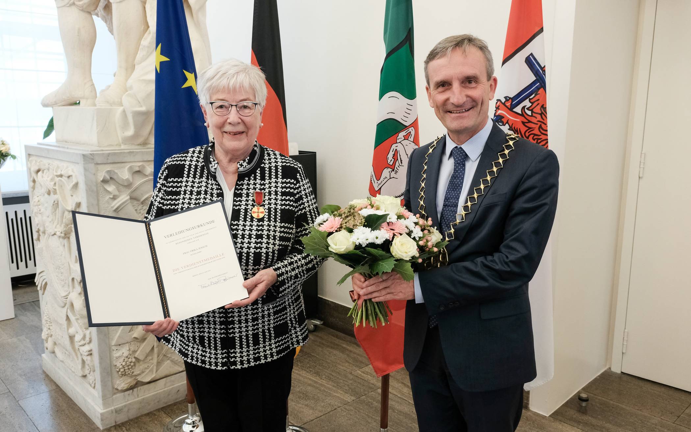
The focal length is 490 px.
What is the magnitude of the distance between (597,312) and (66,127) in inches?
137

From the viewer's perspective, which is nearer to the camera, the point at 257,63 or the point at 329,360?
the point at 257,63

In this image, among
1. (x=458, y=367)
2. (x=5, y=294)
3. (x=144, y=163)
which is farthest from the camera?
(x=5, y=294)

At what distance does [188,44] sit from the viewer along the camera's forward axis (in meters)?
2.54

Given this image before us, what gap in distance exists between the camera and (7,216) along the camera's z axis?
205 inches

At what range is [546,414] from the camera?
2.78 m

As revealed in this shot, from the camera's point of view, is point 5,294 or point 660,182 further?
point 5,294

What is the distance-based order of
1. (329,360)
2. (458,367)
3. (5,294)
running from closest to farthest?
(458,367), (329,360), (5,294)

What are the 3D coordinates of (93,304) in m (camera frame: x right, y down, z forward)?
(-0.73, 0.26, 1.42)

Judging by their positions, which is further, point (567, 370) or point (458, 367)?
point (567, 370)

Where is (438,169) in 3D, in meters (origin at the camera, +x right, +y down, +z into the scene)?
(0.29, -0.15, 1.54)

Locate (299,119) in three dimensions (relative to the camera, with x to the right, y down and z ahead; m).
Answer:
(-0.40, -0.84, 4.22)

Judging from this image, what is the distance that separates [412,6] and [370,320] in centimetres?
234

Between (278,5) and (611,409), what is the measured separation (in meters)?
3.87

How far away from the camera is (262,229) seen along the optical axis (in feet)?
5.27

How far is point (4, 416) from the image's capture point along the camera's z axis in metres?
2.83

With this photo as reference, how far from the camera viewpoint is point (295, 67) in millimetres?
4176

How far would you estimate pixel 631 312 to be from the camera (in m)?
3.17

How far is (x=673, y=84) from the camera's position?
284 centimetres

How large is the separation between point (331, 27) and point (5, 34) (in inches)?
157

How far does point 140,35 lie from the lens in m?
2.88

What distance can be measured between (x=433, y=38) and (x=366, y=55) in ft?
1.85

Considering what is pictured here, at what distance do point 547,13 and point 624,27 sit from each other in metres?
0.64
